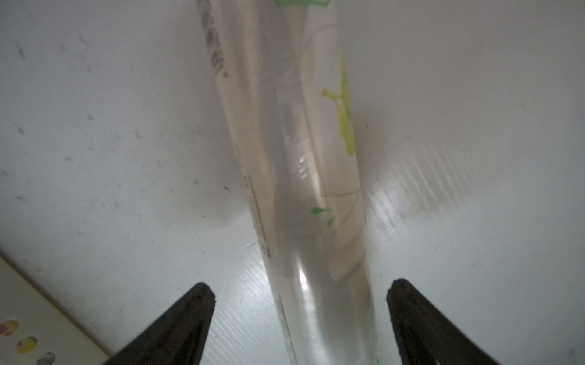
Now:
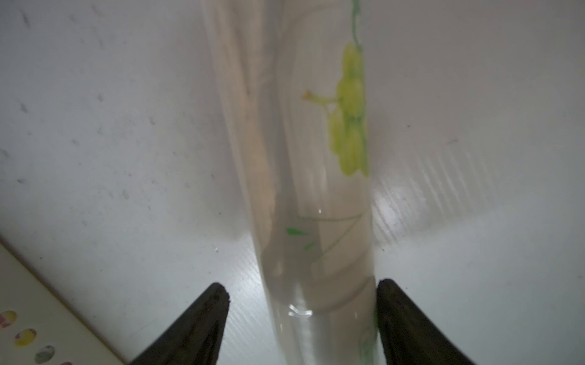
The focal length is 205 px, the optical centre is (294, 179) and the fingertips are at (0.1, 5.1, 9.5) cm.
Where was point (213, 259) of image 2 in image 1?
[201, 260]
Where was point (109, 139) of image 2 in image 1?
[100, 154]
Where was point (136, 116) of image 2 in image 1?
[123, 131]
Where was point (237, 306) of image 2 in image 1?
[226, 303]
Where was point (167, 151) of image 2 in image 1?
[153, 162]
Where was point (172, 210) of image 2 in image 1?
[161, 216]
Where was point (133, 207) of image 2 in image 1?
[124, 216]
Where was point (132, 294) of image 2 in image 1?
[127, 299]
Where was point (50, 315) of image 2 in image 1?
[49, 323]
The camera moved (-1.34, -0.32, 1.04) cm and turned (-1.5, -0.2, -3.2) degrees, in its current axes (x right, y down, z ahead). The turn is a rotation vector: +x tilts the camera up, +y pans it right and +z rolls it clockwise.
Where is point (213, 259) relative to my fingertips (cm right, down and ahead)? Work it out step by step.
Match in image 1: (201, 260)
Lens distortion: small
With the camera's turn undone = (201, 260) rotated by (1.5, 0.2, 3.2) degrees = (199, 249)
Shift in x = 199 - 213 = -14 px
Pixels from centre = 199 - 294 = -95 px
Depth = (focal length * move right - pixels from centre * move ahead) / shift = (205 * (-1.34) - (-95) * 1.04) / (-14) = (-274.7 - (-98.8)) / (-14) = -175.9 / (-14) = 12.6 cm
Right of the camera ~ -5.0 cm
Down from the camera ~ 4.6 cm
Offset = (right, down, depth) - fingertips = (-5.0, 4.6, 12.6) - (0.1, 5.1, 9.5) = (-5.1, -0.5, 3.1) cm
Is that point where the fingertips would close? no
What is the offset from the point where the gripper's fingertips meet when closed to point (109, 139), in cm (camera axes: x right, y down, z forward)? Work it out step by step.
Match in image 1: (100, 154)
Lens distortion: small
With the camera's turn undone = (100, 154) rotated by (1.5, 0.2, 3.2) degrees = (102, 138)
Shift in x = 102 - 109 = -7 px, too small to triangulate
Depth by eye ~ 10.5 cm
Right of the camera ~ -9.5 cm
Down from the camera ~ -1.9 cm
Offset = (right, down, depth) - fingertips = (-9.5, -1.9, 10.5) - (0.1, 5.1, 9.5) = (-9.6, -7.0, 1.0) cm
Is that point where the fingertips would close? no
